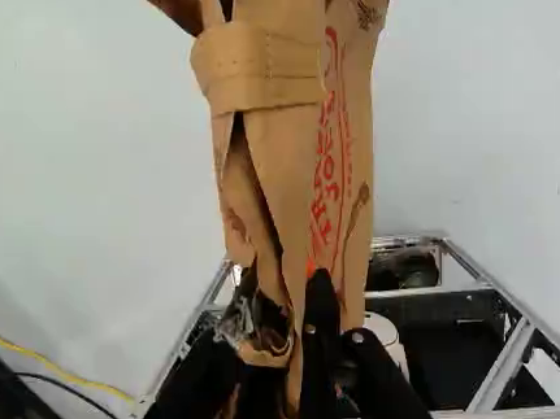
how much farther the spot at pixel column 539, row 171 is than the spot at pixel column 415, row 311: 8.9 inches
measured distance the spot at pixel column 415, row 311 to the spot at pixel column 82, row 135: 35.4 inches
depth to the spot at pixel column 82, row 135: 32.8 inches
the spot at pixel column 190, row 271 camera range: 36.2 inches
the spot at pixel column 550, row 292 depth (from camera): 32.3 inches
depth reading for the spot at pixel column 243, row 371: 4.6 inches
